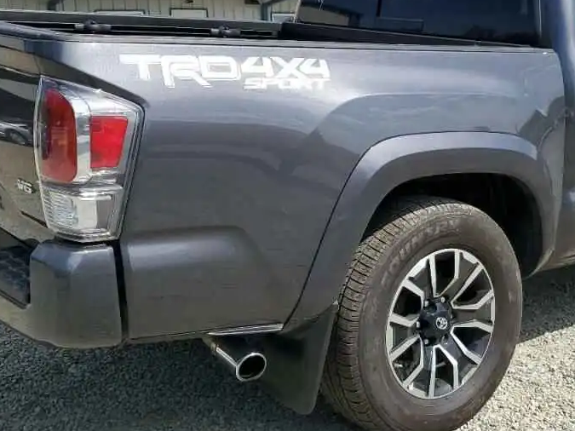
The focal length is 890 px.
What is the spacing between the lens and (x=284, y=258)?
2.82 m

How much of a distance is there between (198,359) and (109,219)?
5.64 feet

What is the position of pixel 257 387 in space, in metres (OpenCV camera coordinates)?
(-0.13, 0.74, 3.85)

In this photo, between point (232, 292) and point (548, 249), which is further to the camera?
point (548, 249)

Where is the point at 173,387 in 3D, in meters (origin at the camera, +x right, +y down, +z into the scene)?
(-0.48, 0.74, 3.85)

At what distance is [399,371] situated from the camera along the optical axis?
10.7ft

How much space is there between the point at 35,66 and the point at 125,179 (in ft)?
1.30

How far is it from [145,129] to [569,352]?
2.48 metres

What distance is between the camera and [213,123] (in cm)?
262

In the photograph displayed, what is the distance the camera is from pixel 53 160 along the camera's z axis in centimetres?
251

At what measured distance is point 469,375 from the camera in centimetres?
335

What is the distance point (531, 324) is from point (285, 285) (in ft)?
6.89

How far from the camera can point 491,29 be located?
149 inches

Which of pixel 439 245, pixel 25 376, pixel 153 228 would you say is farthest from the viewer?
pixel 25 376

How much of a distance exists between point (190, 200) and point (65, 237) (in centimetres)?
36

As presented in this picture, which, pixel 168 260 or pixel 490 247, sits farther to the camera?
pixel 490 247

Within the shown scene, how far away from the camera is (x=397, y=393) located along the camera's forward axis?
10.3 ft

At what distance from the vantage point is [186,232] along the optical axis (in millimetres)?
2667

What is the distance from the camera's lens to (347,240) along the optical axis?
292 cm

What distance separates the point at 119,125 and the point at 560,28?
1.97 m

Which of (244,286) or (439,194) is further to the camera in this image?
(439,194)

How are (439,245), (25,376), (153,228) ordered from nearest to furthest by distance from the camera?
(153,228) → (439,245) → (25,376)

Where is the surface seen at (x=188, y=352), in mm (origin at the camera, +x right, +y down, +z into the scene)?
(-455, 637, 4200)
